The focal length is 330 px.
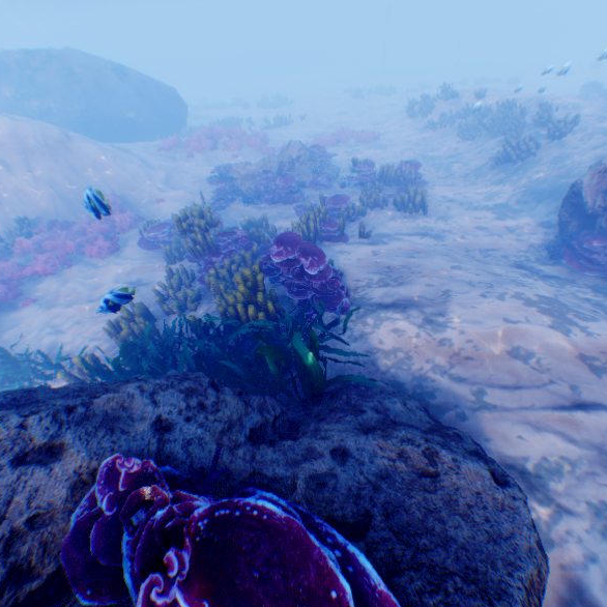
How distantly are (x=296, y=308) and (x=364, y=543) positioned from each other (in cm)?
492

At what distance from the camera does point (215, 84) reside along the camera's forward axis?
223 feet

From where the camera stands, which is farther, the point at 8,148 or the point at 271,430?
the point at 8,148

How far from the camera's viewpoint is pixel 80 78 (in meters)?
21.4

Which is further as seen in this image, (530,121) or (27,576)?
(530,121)

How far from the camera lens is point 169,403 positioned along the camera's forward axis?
3.23m

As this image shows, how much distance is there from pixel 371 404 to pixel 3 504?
331 centimetres

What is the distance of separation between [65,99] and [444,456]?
94.8 ft

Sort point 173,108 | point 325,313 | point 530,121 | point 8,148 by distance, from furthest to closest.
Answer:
point 173,108, point 530,121, point 8,148, point 325,313

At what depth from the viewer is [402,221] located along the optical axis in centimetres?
1214

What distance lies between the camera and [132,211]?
47.8 ft

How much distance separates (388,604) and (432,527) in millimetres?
796

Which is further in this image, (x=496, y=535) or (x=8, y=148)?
(x=8, y=148)

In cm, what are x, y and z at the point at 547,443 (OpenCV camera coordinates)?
(285, 164, 391)

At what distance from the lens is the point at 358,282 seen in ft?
24.6

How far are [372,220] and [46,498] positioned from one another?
39.1 feet

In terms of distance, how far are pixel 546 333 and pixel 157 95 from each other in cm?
2819

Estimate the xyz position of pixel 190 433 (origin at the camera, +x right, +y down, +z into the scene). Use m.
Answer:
(-1.02, 1.17, 3.01)

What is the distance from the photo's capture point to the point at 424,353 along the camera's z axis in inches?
208

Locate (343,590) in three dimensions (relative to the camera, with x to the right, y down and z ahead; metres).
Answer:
(0.17, 1.24, 1.45)

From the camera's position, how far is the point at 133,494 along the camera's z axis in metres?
2.24

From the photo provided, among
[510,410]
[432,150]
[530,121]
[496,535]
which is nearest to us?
[496,535]

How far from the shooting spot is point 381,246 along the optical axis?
9668 millimetres
